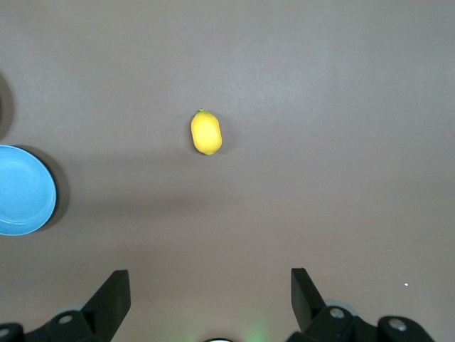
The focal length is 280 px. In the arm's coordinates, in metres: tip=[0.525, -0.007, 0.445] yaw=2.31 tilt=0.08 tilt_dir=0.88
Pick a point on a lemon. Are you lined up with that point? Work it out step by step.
Lemon: at (206, 132)
Going straight down, the gripper lands at: (219, 159)
Error right in the image: about -0.024 m
Error up in the image: about 0.063 m
Image right, in the arm's axes = (cos(yaw), sin(yaw)) = (cos(2.31), sin(2.31)) = (-0.674, 0.739)
Image up, in the arm's axes = (-sin(yaw), cos(yaw)) = (-0.739, -0.674)
Move = error right * image right + error up * image up = -0.024 * (-0.674, 0.739) + 0.063 * (-0.739, -0.674) = (-0.030, -0.060) m
New position = tip + move = (0.525, -0.007) + (-0.030, -0.060) = (0.495, -0.067) m
Distance to move = sqrt((-0.030)^2 + (-0.060)^2) = 0.067 m
Lined up (within 0.02 m)? 0.067 >= 0.02, so no
